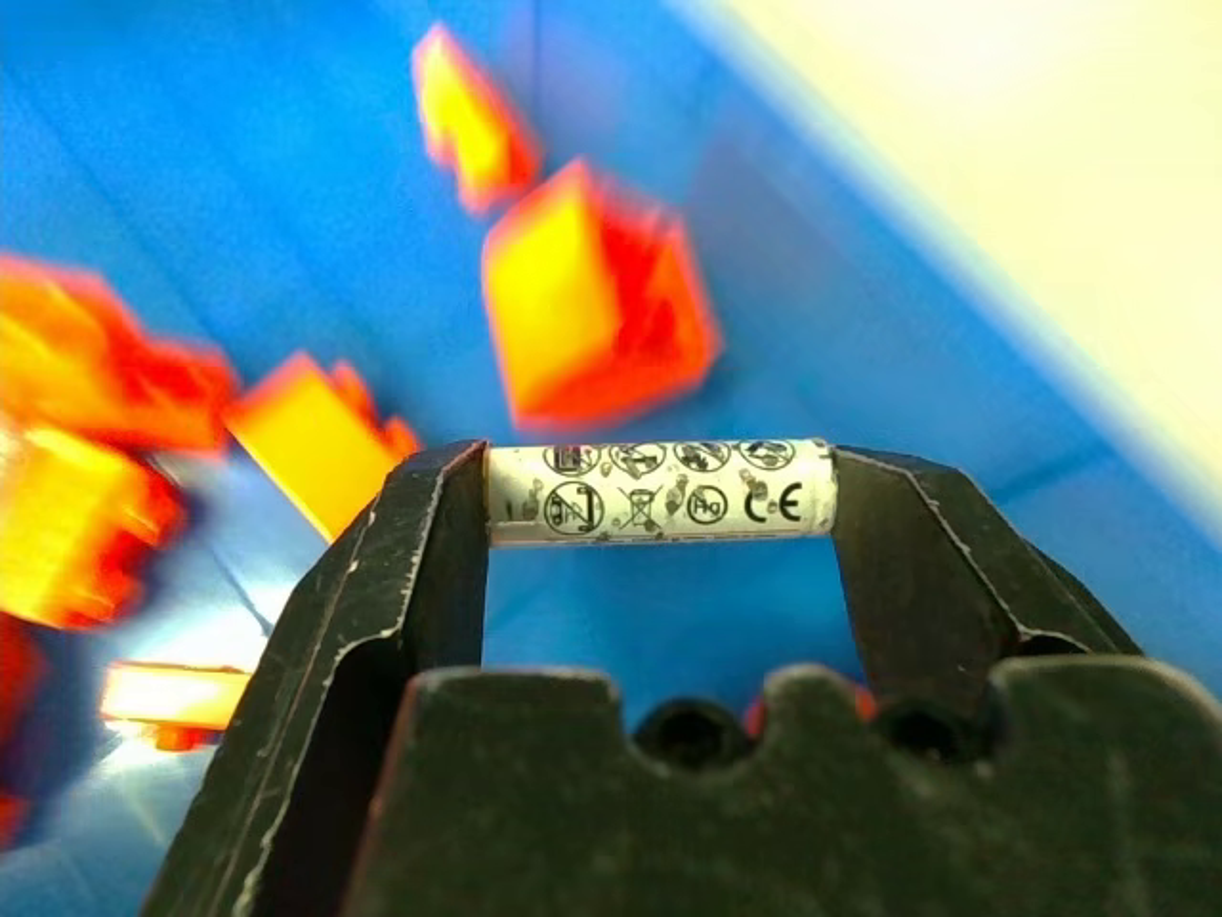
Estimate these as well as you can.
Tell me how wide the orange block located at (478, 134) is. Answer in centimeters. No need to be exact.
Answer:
2
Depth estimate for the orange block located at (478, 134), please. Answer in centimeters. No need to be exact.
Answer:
17
